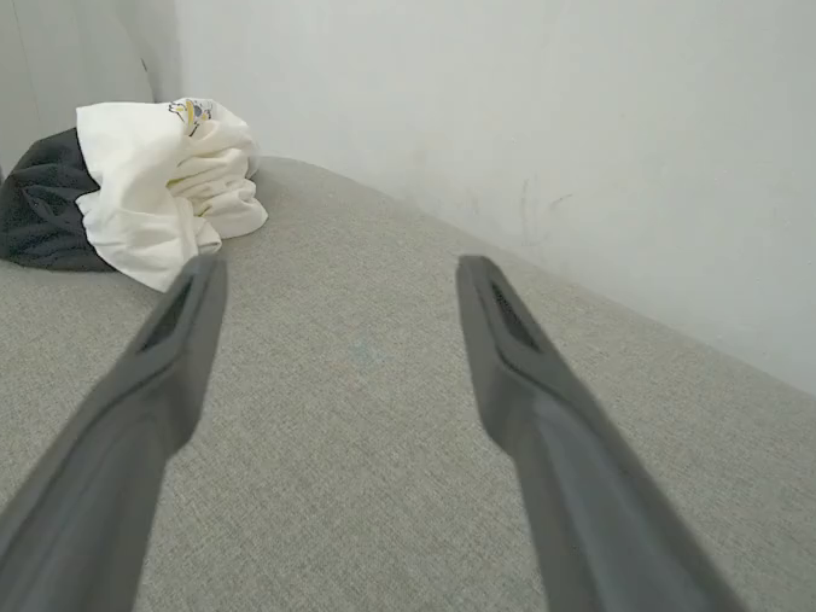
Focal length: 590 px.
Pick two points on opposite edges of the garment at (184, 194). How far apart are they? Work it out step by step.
Actual span ≈ 12.5 cm
Opposite edges: (78, 199), (253, 191)
Span in the image = √((253 − 78)² + (199 − 191)²) = 175 px
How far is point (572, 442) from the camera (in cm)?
7.2
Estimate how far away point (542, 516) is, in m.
0.07
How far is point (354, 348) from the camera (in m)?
0.34
